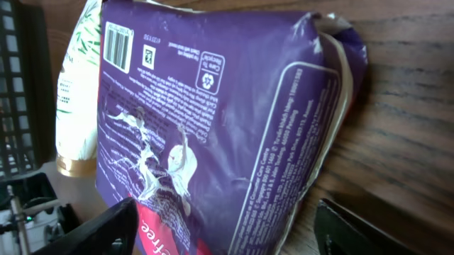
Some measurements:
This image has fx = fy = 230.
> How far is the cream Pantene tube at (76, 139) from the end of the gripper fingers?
around 24.5 cm
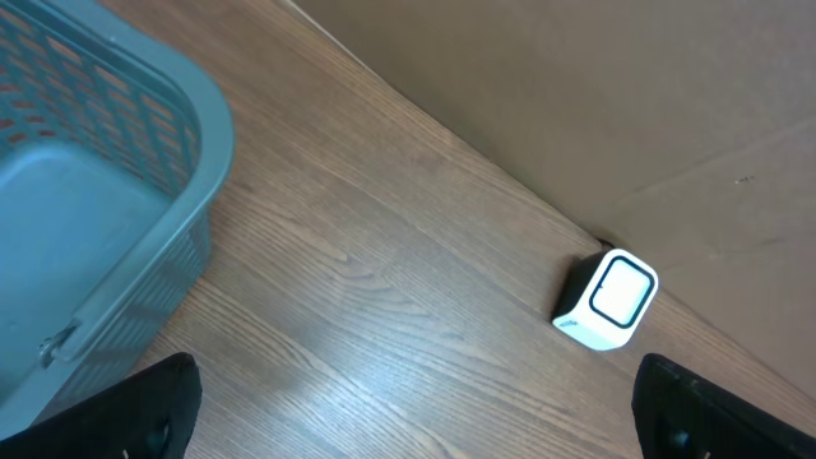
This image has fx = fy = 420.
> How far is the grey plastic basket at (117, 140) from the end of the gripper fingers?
around 43.4 cm
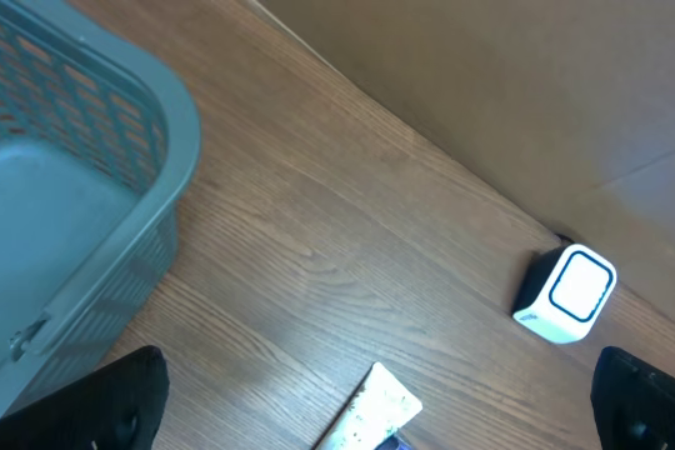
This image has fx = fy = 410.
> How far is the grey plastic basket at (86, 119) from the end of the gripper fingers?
around 37.5 cm
